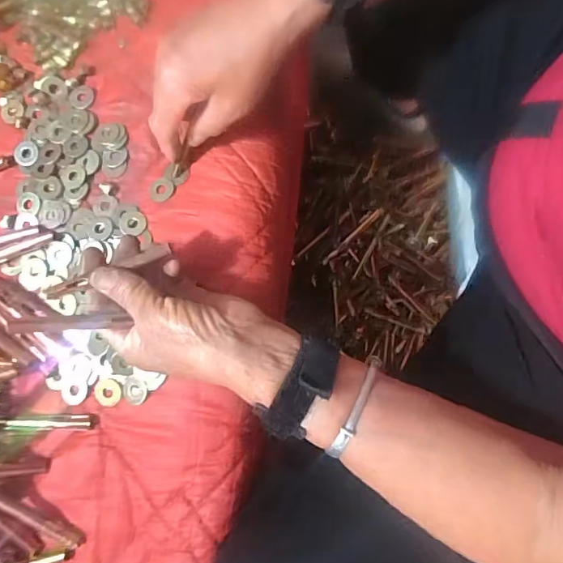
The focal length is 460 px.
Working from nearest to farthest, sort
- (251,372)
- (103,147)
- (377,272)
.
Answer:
(251,372), (103,147), (377,272)

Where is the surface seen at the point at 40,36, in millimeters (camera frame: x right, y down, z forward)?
(-217, -223, 414)

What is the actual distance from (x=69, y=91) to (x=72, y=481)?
0.324 meters

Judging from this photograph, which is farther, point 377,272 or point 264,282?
point 377,272

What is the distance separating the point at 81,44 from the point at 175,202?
0.179m

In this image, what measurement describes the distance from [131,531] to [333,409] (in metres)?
0.193

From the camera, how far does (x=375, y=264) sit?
0.613 meters

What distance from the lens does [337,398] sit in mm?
277

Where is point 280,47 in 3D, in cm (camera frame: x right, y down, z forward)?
(0.0, -15.4, 29.1)

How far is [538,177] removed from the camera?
0.315 metres

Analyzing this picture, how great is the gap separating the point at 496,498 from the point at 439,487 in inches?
1.22

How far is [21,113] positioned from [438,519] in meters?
0.457

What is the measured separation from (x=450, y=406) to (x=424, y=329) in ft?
1.146

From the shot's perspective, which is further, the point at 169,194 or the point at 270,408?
the point at 169,194

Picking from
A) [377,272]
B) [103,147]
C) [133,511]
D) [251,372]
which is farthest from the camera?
[377,272]

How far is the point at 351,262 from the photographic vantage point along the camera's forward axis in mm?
612

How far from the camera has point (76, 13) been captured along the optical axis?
16.25 inches

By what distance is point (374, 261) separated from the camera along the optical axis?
614 millimetres

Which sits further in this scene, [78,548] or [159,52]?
[78,548]

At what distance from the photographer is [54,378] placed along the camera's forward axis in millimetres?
377

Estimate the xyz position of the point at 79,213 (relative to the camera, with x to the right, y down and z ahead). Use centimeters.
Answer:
(-16.9, -5.9, 39.3)

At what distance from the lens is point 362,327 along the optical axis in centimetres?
63.7

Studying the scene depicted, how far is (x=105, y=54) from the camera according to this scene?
412mm
